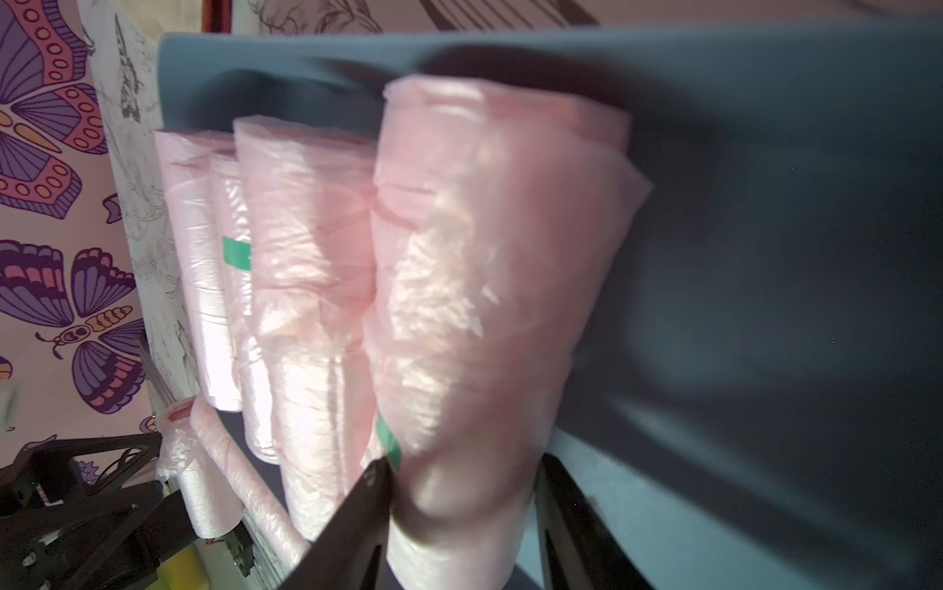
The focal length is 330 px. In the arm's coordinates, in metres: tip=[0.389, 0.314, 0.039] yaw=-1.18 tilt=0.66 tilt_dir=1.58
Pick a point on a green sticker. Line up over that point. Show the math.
Green sticker: pixel (388, 439)
Spot straight below the gripper: (466, 479)
Error right in the image ≈ -0.011 m
Error up in the image ≈ 0.018 m
Image right, in the arm's axes = (cos(yaw), sin(yaw)) = (cos(-1.18), sin(-1.18)) = (0.381, -0.925)
Image up, in the arm's axes = (-sin(yaw), cos(yaw)) = (0.925, 0.381)
Move = error right * image right + error up * image up = -0.011 * (0.381, -0.925) + 0.018 * (0.925, 0.381) = (0.012, 0.017) m
Target = tip + move = (0.389, 0.314) + (0.012, 0.017) = (0.401, 0.331) m
Distance to move = sqrt(0.012^2 + 0.017^2) = 0.021 m
Lined up before moving (within 0.02 m)? 0.021 >= 0.02, so no
